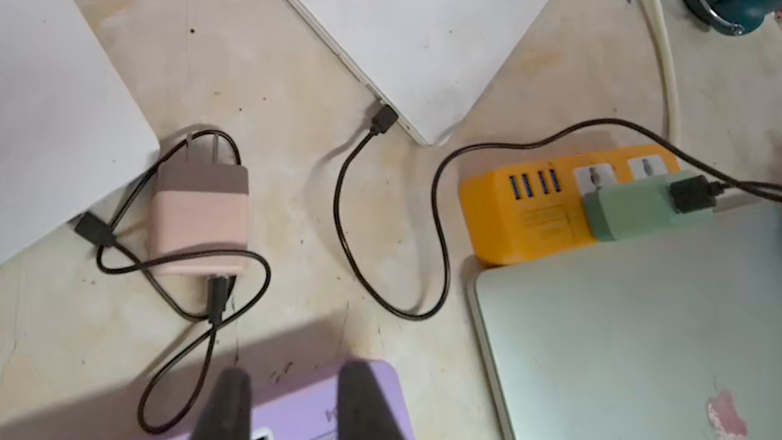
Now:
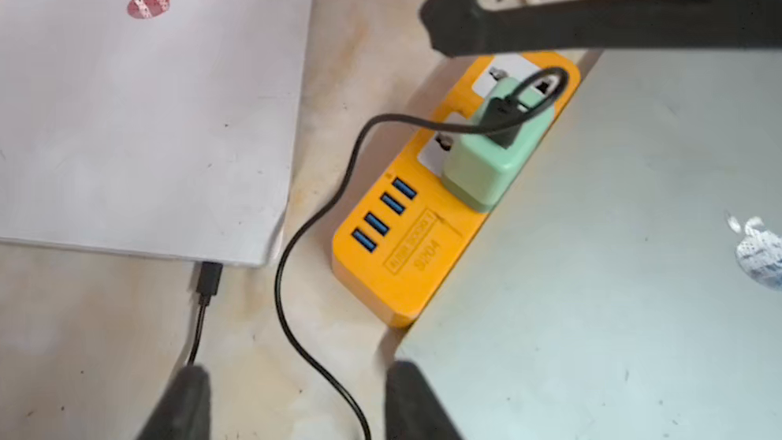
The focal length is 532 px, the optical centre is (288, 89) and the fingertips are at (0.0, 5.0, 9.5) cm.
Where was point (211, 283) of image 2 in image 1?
[383, 123]
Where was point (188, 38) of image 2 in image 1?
out of view
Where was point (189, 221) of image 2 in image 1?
[394, 71]
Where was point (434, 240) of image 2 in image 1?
[558, 228]
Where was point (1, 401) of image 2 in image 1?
[200, 66]
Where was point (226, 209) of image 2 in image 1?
[422, 85]
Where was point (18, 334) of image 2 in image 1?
[231, 33]
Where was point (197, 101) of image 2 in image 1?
out of view
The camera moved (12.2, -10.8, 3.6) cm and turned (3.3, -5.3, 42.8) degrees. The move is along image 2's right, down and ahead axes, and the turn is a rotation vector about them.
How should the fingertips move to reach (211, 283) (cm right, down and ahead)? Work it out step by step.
In image 1: (383, 123)
Lens distortion: small
With the camera's turn undone = (383, 123) rotated by (-3.3, 5.3, -42.8) degrees = (439, 59)
Disparity in x = 439 - 211 = 228 px
Pixels from centre = 439 - 288 = 151 px
Depth = (focal length · move right - pixels from centre · move ahead) / disparity = (532 · 12.2 - 151 · 3.6) / 228 = (6490.4 - 543.6) / 228 = 5946.8 / 228 = 26.1 cm
Right of the camera ≈ -3.8 cm
Down from the camera ≈ 8.9 cm
From the fingertips = (right, down, depth) - fingertips = (-3.8, 8.9, 26.1) - (0.0, 5.0, 9.5) = (-3.8, 3.9, 16.6) cm
Would the fingertips close on that exact spot? no
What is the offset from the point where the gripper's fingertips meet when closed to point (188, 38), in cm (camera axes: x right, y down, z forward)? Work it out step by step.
In image 1: out of view, so can't triangulate
Depth by eye ≈ 33.1 cm
Right of the camera ≈ -6.2 cm
Down from the camera ≈ -3.0 cm
From the fingertips = (right, down, depth) - fingertips = (-6.2, -3.0, 33.1) - (0.0, 5.0, 9.5) = (-6.2, -8.0, 23.6) cm
Would the fingertips close on that exact spot? no
